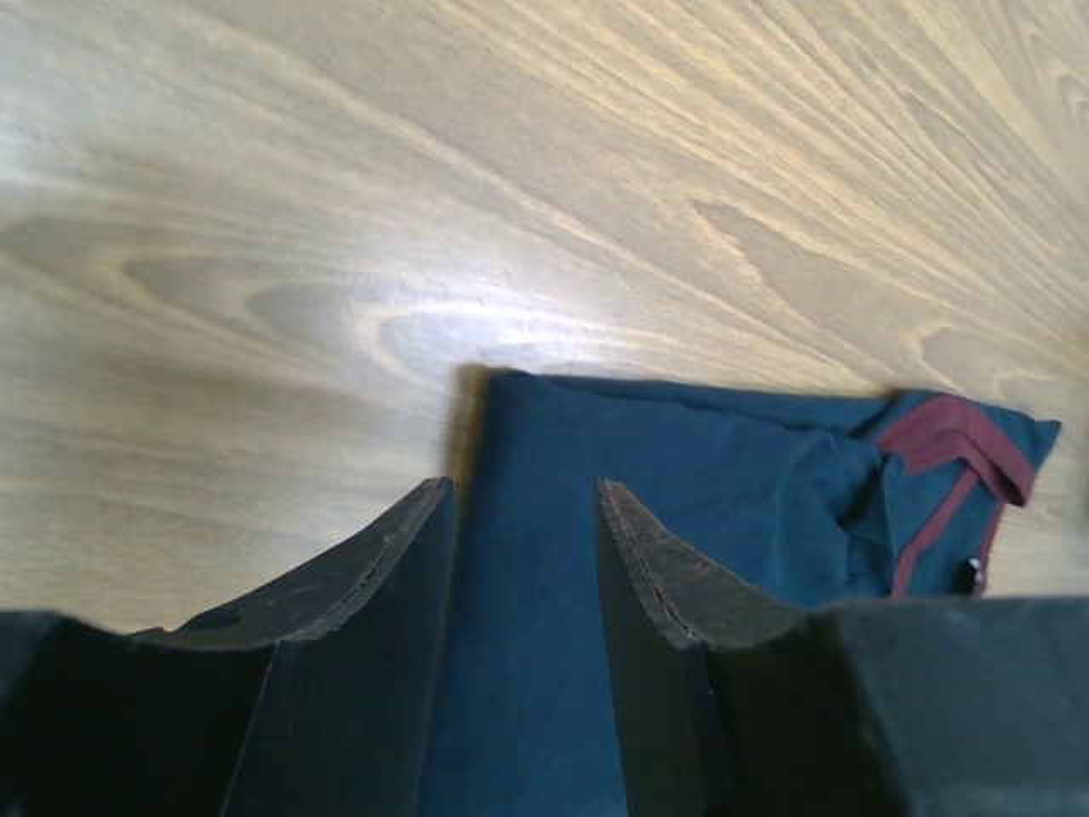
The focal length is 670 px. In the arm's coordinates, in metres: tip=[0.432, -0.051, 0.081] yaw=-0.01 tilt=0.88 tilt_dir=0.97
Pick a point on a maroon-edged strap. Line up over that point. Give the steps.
Maroon-edged strap: pixel (946, 429)
Going straight down, the gripper lands at: (410, 437)
Gap right in the image ≈ 0.295 m
Gap up in the image ≈ -0.033 m
Image right, in the arm's axes = (cos(yaw), sin(yaw)) = (cos(-0.01), sin(-0.01)) = (1.000, -0.010)
Image up, in the arm's axes = (-sin(yaw), cos(yaw)) = (0.010, 1.000)
Move = gap right × image right + gap up × image up = 0.295 × (1.000, -0.010) + (-0.033) × (0.010, 1.000) = (0.295, -0.036) m
Target = tip + move = (0.432, -0.051) + (0.295, -0.036) = (0.727, -0.087) m
Length of the move = √(0.295² + (-0.036)²) = 0.297 m
Lined up to begin with (within 0.02 m)? 0.297 ≥ 0.02, so no
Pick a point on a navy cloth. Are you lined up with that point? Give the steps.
Navy cloth: pixel (826, 497)
Going straight down, the gripper lands at: (410, 437)
Gap right in the image ≈ 0.191 m
Gap up in the image ≈ -0.051 m
Image right, in the arm's axes = (cos(yaw), sin(yaw)) = (cos(-0.01), sin(-0.01)) = (1.000, -0.010)
Image up, in the arm's axes = (-sin(yaw), cos(yaw)) = (0.010, 1.000)
Move = gap right × image right + gap up × image up = 0.191 × (1.000, -0.010) + (-0.051) × (0.010, 1.000) = (0.190, -0.053) m
Target = tip + move = (0.432, -0.051) + (0.190, -0.053) = (0.622, -0.104) m
Length of the move = √(0.190² + (-0.053)²) = 0.197 m
Lined up (within 0.02 m)? 0.197 ≥ 0.02, so no
